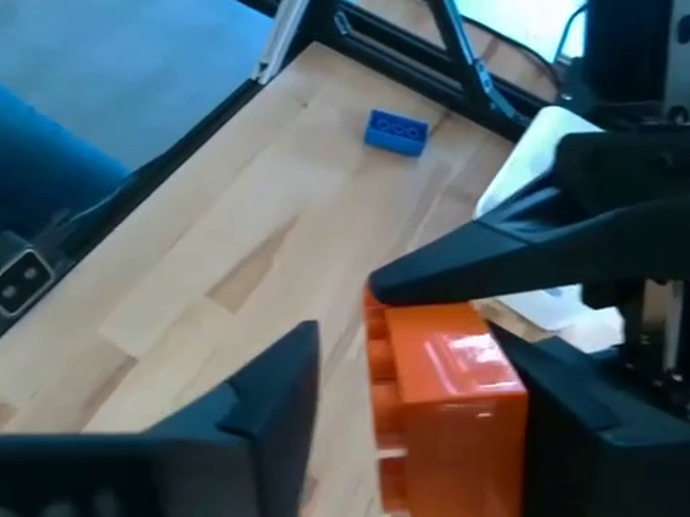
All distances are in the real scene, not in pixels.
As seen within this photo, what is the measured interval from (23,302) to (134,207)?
0.12 meters

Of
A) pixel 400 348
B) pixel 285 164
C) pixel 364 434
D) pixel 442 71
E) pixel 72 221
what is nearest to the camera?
pixel 400 348

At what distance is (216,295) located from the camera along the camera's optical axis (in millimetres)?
394

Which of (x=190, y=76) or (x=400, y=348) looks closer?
(x=400, y=348)

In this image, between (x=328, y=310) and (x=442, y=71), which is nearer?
(x=328, y=310)

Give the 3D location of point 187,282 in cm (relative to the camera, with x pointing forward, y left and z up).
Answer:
(39.6, 13.2, -2.0)

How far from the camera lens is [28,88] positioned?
137.3cm

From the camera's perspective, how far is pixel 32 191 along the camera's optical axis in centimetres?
42.4

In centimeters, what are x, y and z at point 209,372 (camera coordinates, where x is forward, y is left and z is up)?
(36.2, 10.4, -8.8)

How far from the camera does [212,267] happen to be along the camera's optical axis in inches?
15.97

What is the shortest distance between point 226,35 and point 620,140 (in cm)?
175.3

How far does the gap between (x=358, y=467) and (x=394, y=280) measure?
0.28 meters

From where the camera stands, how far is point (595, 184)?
121 millimetres

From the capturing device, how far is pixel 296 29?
55.6 centimetres

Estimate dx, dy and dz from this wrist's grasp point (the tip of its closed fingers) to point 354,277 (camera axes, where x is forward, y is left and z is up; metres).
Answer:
(0.316, 0.005, 0.001)

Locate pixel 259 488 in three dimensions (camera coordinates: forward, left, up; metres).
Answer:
(0.062, 0.011, -0.030)

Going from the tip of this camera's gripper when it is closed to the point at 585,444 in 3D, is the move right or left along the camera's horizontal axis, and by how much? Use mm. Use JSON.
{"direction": "right", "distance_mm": 18}

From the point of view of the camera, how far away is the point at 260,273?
1.350ft

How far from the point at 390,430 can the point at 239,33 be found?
5.937ft

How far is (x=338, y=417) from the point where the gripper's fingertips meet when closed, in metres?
0.27

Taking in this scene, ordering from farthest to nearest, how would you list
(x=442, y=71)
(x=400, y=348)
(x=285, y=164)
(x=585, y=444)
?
1. (x=442, y=71)
2. (x=285, y=164)
3. (x=400, y=348)
4. (x=585, y=444)

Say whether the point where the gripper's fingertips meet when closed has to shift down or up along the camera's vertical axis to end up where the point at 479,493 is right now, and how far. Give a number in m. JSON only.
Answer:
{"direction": "down", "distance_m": 0.021}

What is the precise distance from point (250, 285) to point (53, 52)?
149.0 centimetres

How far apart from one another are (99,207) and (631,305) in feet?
1.37

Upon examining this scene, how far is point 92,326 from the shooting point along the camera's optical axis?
364 millimetres

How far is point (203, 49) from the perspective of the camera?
157.4 centimetres

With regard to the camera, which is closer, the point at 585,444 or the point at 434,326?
the point at 585,444
